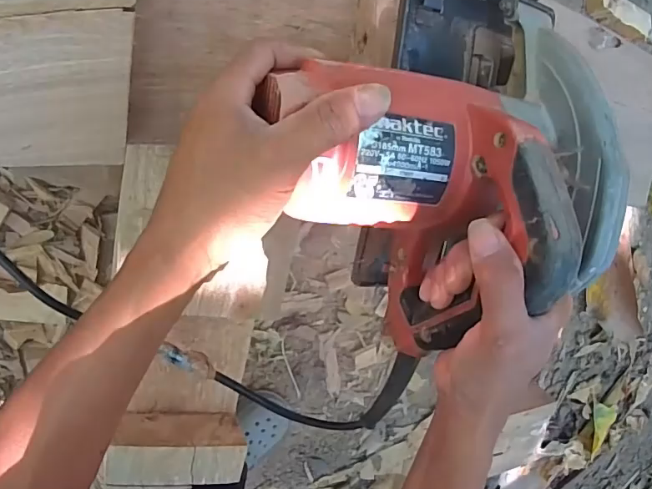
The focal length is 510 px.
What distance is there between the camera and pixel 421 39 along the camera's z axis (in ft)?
1.117

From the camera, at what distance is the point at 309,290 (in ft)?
2.744

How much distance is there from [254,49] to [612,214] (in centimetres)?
22.8

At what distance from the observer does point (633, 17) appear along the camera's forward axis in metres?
0.856

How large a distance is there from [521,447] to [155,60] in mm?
1036

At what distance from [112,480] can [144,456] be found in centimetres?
5.5

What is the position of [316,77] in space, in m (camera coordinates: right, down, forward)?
(-0.003, -0.086, 0.255)

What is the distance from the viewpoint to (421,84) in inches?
10.84

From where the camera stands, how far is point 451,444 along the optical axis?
290 mm

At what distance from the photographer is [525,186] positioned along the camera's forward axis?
24.6 cm

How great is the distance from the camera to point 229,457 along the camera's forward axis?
0.579 m

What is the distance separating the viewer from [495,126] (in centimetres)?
26.5

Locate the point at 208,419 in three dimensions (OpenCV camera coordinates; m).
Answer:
(-0.146, 0.221, 0.609)

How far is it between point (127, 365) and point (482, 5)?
339 mm

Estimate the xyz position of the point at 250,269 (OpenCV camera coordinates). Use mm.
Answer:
(-75, 25, 505)

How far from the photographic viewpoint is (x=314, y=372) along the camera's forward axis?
2.931 ft
